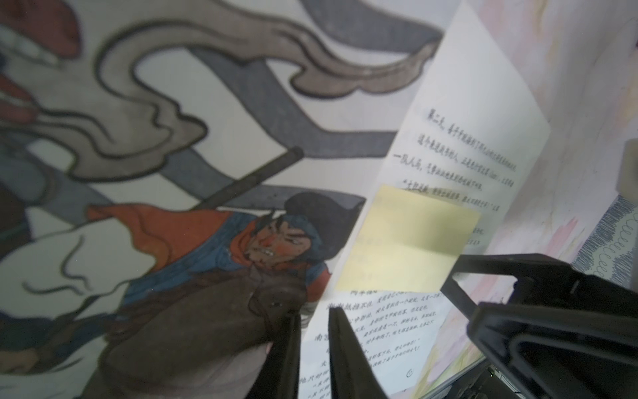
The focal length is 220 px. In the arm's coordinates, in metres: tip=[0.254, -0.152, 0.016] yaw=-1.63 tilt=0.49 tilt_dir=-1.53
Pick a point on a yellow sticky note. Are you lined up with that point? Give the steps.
Yellow sticky note: at (413, 236)
Spot straight below the gripper: (307, 305)
Gap right in the picture ~ 0.062 m
Gap up in the picture ~ 0.017 m
Picture right, in the arm's axes = (cos(yaw), sin(yaw)) = (cos(-1.63), sin(-1.63)) = (-0.059, -0.998)
Picture up, in the arm's axes = (-sin(yaw), cos(yaw)) = (0.998, -0.059)
Move = gap right * picture right + gap up * picture up = 0.062 * (-0.059, -0.998) + 0.017 * (0.998, -0.059) = (0.013, -0.063) m
New position = tip + move = (0.254, -0.152) + (0.013, -0.063) = (0.267, -0.215) m
Length of the move = sqrt(0.013**2 + (-0.063)**2) = 0.064 m
Lined up (within 0.02 m)? 0.064 >= 0.02, so no
